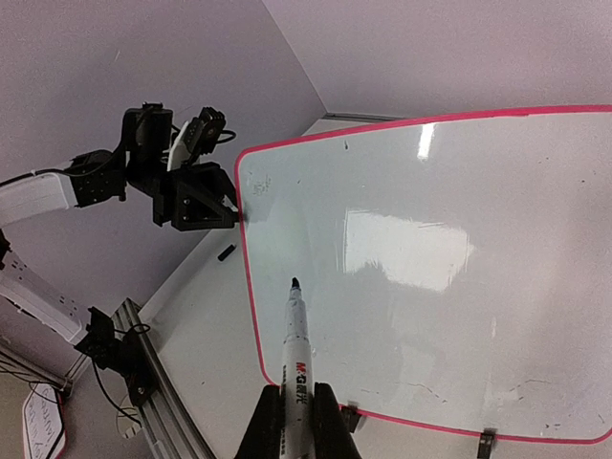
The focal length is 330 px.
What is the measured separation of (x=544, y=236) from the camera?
0.662 ft

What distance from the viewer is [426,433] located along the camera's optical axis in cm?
29.9

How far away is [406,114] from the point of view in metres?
0.734

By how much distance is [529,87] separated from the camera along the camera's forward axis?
439mm

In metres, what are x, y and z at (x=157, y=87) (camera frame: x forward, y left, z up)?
(0.645, 0.317, 0.320)

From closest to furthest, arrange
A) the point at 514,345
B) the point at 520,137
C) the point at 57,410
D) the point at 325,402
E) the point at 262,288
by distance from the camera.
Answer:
the point at 325,402
the point at 520,137
the point at 514,345
the point at 262,288
the point at 57,410

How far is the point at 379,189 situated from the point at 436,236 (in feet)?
0.198

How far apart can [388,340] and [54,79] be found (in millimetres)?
742

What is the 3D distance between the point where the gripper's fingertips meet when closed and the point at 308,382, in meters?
0.004

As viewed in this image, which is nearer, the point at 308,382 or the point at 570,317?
the point at 308,382

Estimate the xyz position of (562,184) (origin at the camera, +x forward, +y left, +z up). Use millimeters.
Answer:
(186, -192, 34)

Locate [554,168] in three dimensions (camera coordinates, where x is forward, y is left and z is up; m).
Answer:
(0.187, -0.185, 0.045)

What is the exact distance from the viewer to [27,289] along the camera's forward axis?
39.2 cm

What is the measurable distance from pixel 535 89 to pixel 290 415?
0.612 meters

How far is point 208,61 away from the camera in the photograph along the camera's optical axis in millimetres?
700

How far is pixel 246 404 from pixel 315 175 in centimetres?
34.9

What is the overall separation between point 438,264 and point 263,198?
0.181 m

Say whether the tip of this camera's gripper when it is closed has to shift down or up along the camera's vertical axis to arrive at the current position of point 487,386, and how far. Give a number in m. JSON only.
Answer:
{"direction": "down", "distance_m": 0.093}

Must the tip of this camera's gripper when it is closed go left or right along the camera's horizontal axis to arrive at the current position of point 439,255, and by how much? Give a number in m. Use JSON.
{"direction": "right", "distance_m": 0.111}

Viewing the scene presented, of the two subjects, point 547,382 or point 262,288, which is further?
point 262,288

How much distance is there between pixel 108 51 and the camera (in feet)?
1.804

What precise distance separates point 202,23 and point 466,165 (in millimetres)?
713

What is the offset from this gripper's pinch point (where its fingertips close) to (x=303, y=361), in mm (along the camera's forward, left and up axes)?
(8, 1, 8)

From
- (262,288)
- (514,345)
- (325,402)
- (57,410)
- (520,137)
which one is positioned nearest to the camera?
(325,402)

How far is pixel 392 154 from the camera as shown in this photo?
0.822 feet

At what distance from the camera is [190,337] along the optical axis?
1.916ft

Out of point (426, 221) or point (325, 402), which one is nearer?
point (325, 402)
